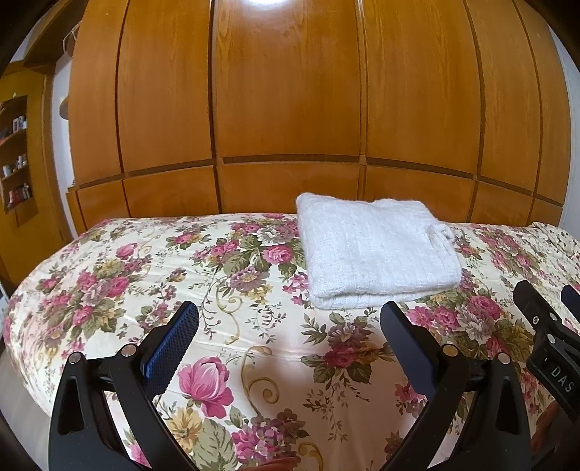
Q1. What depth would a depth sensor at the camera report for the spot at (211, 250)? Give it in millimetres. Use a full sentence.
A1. Seen from the camera, the spot at (211, 250) lies at a depth of 395 mm.

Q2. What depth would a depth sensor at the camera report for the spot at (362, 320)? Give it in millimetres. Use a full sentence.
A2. Seen from the camera, the spot at (362, 320) lies at a depth of 245 mm.

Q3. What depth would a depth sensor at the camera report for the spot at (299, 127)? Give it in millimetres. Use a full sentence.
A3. Seen from the camera, the spot at (299, 127) lies at a depth of 499 mm.

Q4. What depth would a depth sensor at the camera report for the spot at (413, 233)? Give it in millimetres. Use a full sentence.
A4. Seen from the camera, the spot at (413, 233) lies at a depth of 309 mm.

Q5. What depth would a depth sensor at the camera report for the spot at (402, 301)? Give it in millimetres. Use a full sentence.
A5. Seen from the camera, the spot at (402, 301) lies at a depth of 261 mm.

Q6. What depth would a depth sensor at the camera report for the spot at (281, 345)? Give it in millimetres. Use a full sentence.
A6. Seen from the camera, the spot at (281, 345) lies at a depth of 222 mm.

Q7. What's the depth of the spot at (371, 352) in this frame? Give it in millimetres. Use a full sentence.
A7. Looking through the camera, the spot at (371, 352) is about 202 mm away.

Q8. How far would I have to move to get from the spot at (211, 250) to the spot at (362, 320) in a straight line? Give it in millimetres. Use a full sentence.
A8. Measured in 3D, the distance from the spot at (211, 250) to the spot at (362, 320) is 286 mm.

